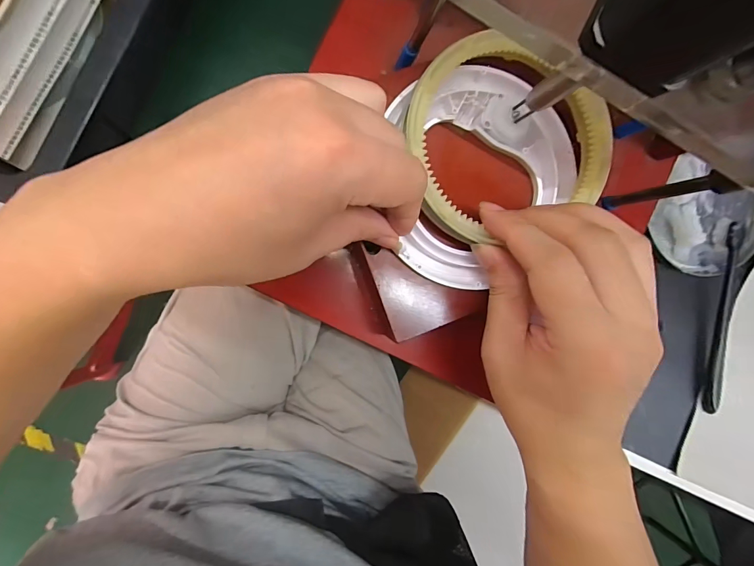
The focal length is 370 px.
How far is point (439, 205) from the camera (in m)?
0.203
